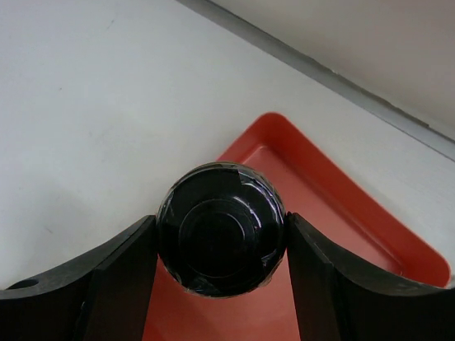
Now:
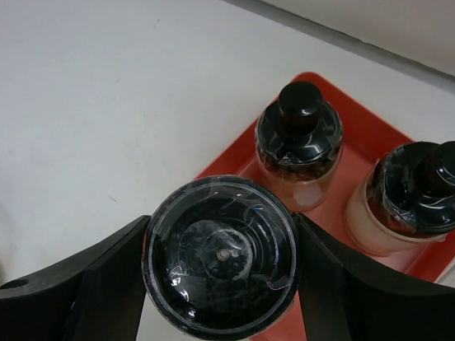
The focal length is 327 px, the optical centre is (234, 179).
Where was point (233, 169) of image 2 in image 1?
hidden
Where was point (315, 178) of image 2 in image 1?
hidden
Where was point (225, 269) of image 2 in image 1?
moved
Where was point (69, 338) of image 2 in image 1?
on the gripper
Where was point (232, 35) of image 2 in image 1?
[194, 49]
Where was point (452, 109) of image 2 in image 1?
[415, 156]
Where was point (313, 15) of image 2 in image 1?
[284, 36]
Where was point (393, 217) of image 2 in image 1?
hidden
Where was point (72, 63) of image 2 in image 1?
[5, 60]
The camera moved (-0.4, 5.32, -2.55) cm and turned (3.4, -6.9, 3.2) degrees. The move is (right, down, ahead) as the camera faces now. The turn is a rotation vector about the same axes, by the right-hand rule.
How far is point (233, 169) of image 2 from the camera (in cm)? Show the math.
In image 1: hidden, so can't triangulate
Estimated depth ≈ 30.4 cm
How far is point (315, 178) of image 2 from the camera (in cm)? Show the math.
In image 1: hidden, so can't triangulate
Estimated depth ≈ 22.1 cm
